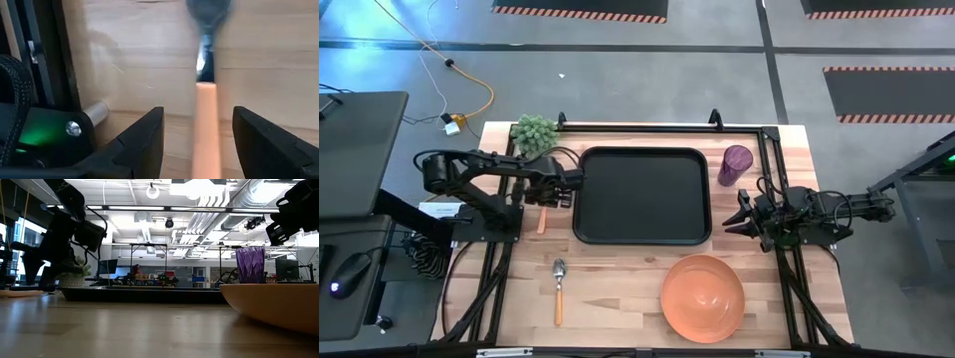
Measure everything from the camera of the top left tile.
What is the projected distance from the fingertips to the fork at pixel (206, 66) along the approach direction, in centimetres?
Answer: About 1.8 cm
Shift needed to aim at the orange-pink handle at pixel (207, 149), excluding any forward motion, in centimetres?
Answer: Right by 0.5 cm / down by 2.6 cm
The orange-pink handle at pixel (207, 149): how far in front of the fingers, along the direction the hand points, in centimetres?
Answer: About 1.3 cm
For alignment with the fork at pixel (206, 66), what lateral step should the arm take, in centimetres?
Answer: Right by 0.3 cm
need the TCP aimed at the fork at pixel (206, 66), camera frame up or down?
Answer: Up
